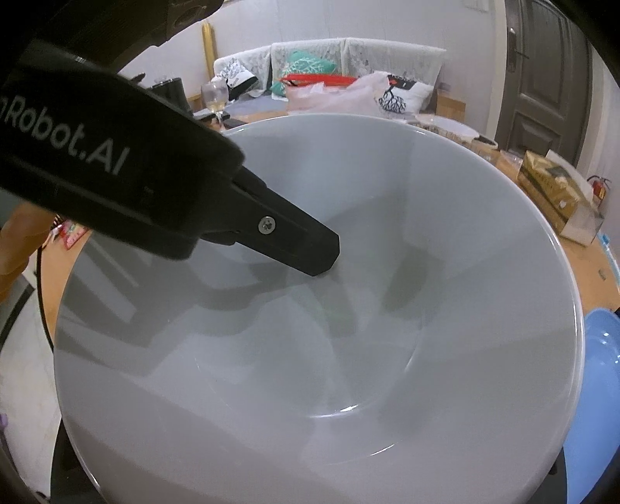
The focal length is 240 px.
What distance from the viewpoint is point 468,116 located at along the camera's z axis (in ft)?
3.63

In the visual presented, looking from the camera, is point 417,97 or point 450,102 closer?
point 450,102

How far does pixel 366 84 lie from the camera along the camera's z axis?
0.937 feet

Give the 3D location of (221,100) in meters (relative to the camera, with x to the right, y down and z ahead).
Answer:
(-0.189, -0.352, 0.404)

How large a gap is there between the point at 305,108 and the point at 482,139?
4.488 feet

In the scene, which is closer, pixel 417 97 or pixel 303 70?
pixel 417 97

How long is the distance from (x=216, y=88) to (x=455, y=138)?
1.535 feet

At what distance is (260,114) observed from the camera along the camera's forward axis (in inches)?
22.81

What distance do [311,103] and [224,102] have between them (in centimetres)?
23.1

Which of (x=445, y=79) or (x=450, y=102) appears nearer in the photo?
(x=450, y=102)

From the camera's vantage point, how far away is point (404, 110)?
99.9 centimetres

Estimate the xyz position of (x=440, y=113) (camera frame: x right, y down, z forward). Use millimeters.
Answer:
(528, -604, 709)

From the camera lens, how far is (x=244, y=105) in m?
1.33

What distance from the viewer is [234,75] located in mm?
1382

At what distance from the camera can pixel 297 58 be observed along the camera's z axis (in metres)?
1.18

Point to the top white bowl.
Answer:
[348,310]

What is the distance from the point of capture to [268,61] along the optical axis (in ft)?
4.28

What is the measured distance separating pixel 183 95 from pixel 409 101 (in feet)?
3.62
